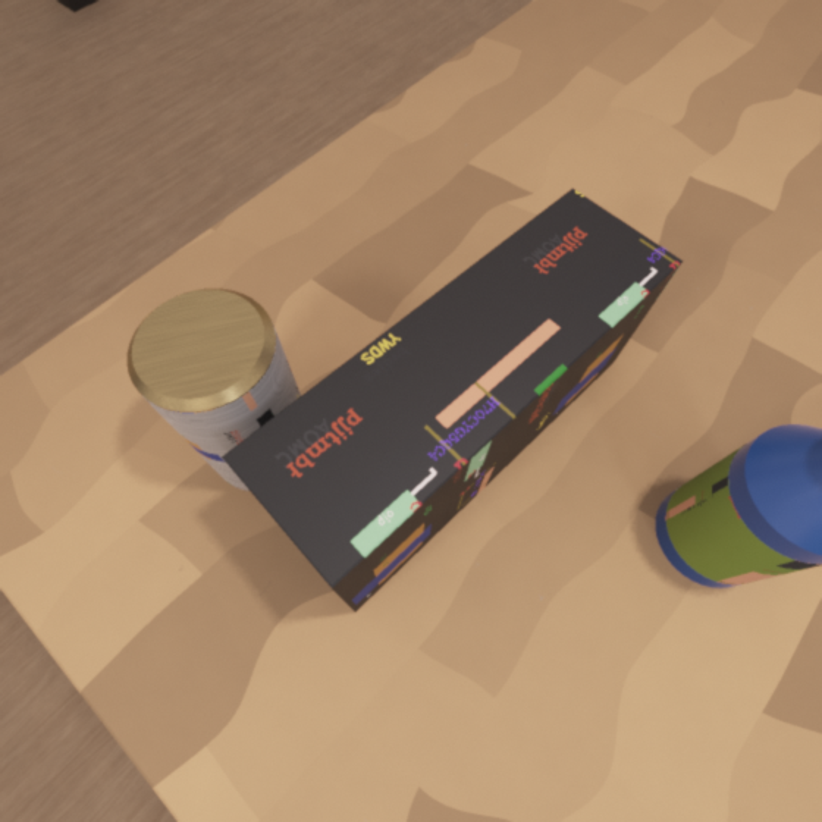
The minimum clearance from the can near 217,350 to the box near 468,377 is 1.0 cm.
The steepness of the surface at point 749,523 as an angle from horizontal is 90°.
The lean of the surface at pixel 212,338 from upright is 90°.
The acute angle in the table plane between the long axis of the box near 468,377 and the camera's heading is 46°.
